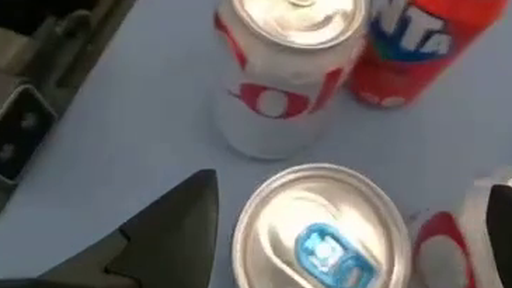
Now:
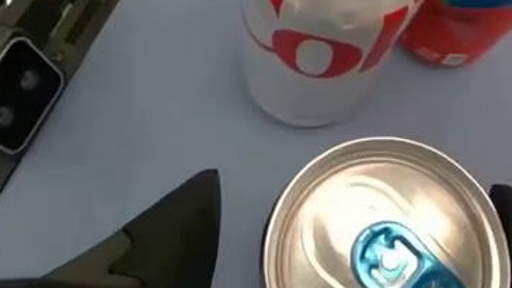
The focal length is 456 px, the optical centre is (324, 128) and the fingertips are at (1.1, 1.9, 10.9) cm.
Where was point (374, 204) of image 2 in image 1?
[311, 211]
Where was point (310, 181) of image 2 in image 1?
[266, 196]
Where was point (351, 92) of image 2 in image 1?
[302, 129]
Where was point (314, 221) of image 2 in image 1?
[269, 223]
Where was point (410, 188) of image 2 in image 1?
[338, 200]
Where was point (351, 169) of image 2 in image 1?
[296, 187]
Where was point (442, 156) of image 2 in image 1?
[362, 178]
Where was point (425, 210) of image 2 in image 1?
[349, 215]
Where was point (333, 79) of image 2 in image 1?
[288, 119]
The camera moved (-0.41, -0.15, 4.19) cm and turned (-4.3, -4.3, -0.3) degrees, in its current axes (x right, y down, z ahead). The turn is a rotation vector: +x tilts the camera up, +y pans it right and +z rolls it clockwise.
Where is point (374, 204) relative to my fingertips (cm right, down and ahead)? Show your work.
Match in image 1: (311, 211)
Lens distortion: small
Corrected for the turn = (311, 211) rotated by (4.3, 4.3, 0.3) degrees = (345, 176)
Parallax in x = 345 - 374 = -29 px
Pixels from centre = 345 - 324 = 21 px
Depth = (focal length * move right - pixels from centre * move ahead) / parallax = (456 * (-0.41) - 21 * 4.19) / (-29) = (-186.96 - 87.99) / (-29) = -274.95 / (-29) = 9.5 cm
Right of the camera = (x - centre x) * depth / focal length = (374 - 324) * 9.5 / 456 = 1.0 cm
Down from the camera = (y - centre y) * depth / focal length = (204 - 128) * 9.5 / 456 = 1.6 cm
Offset = (right, down, depth) - fingertips = (1.0, 1.6, 9.5) - (1.1, 1.9, 10.9) = (-0.1, -0.3, -1.4) cm
Between the fingers? yes
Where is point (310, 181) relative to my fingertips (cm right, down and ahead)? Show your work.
Match in image 1: (266, 196)
Lens distortion: small
Corrected for the turn = (266, 196) rotated by (4.3, 4.3, 0.3) degrees = (301, 161)
Parallax in y = 161 - 181 = -20 px
Pixels from centre = 161 - 128 = 33 px
Depth = (focal length * move down - pixels from centre * move ahead) / parallax = (456 * (-0.15) - 33 * 4.19) / (-20) = (-68.4 - 138.27) / (-20) = -206.67 / (-20) = 10.3 cm
Right of the camera = (x - centre x) * depth / focal length = (310 - 324) * 10.3 / 456 = -0.3 cm
Down from the camera = (y - centre y) * depth / focal length = (181 - 128) * 10.3 / 456 = 1.2 cm
Offset = (right, down, depth) - fingertips = (-0.3, 1.2, 10.3) - (1.1, 1.9, 10.9) = (-1.4, -0.7, -0.6) cm
Between the fingers? yes
